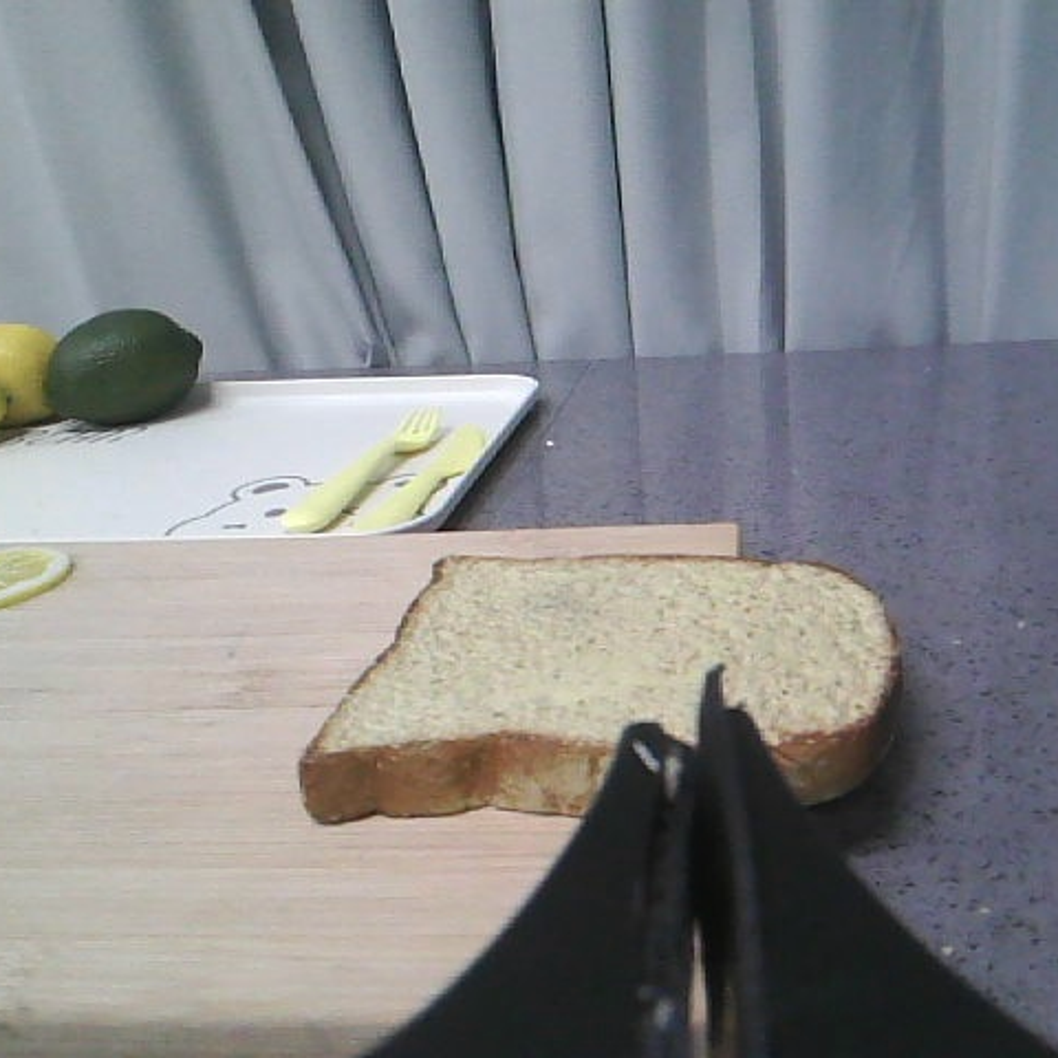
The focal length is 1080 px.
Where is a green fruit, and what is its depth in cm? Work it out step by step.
Location: (126, 364)
Edge pixels: (124, 309), (124, 424)
Size in pixels = 424 - 309 = 115 px
True size ~ 6.7 cm
Distance from the camera = focal length * true size / size in pixels = 1080 * 6.7 / 115 = 62.9 cm
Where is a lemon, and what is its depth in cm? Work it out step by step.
Location: (7, 351)
Edge pixels: (13, 322), (13, 424)
Size in pixels = 424 - 322 = 102 px
True size ~ 6.1 cm
Distance from the camera = focal length * true size / size in pixels = 1080 * 6.1 / 102 = 64.6 cm
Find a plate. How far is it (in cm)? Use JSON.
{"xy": [219, 468], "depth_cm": 56.6}
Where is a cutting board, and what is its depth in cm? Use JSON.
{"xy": [164, 909], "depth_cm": 23.3}
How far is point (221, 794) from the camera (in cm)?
27.2
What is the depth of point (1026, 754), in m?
0.294
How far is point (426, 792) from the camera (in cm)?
25.6
